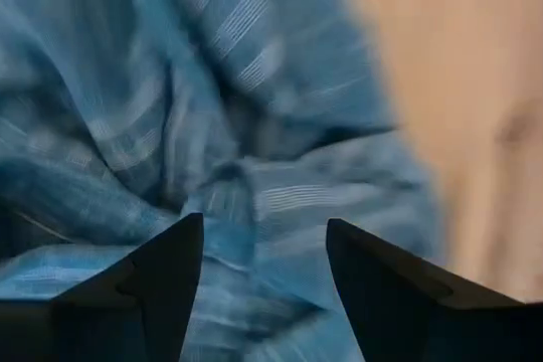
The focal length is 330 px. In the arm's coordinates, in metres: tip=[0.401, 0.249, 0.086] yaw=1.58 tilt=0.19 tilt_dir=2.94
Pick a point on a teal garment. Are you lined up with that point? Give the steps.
Teal garment: pixel (166, 109)
Spot straight below the gripper: (253, 201)
Gap right in the image: about -0.043 m
Gap up in the image: about 0.044 m
Image right, in the arm's axes = (cos(yaw), sin(yaw)) = (cos(1.58), sin(1.58)) = (-0.009, 1.000)
Image up, in the arm's axes = (-sin(yaw), cos(yaw)) = (-1.000, -0.009)
Move = gap right * image right + gap up * image up = -0.043 * (-0.009, 1.000) + 0.044 * (-1.000, -0.009) = (-0.044, -0.043) m
New position = tip + move = (0.401, 0.249) + (-0.044, -0.043) = (0.357, 0.206) m
Length of the move = sqrt((-0.044)^2 + (-0.043)^2) = 0.062 m
Lined up (within 0.02 m)? 0.062 >= 0.02, so no
